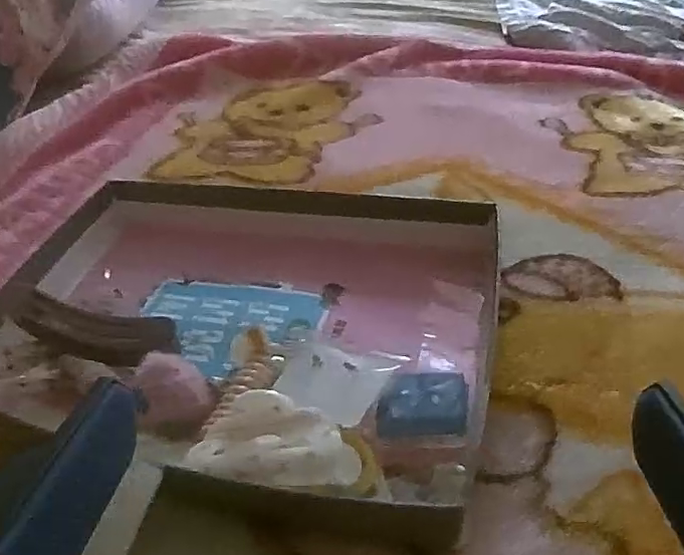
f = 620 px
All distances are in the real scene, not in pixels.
[request] How long would a straight line from the point at (241, 536) to the point at (213, 191) be? Reply in plain English.
[reply] Somewhere around 261 millimetres.
[request] What's the camera depth reading for the point at (555, 213)? Reply in plain English.
[reply] Roughly 436 millimetres from the viewpoint.
[request] nearer the camera? the point at (493, 522) or the point at (627, 10)
Reply in plain English.
[reply] the point at (493, 522)
[request] Can you see whether the point at (60, 89) or the point at (241, 536) is farther from the camera? Reply in plain English.
[reply] The more distant is the point at (60, 89).
[request] In this picture, how far from the camera is the point at (213, 191)? Reply in plain English.
[reply] Somewhere near 445 millimetres.
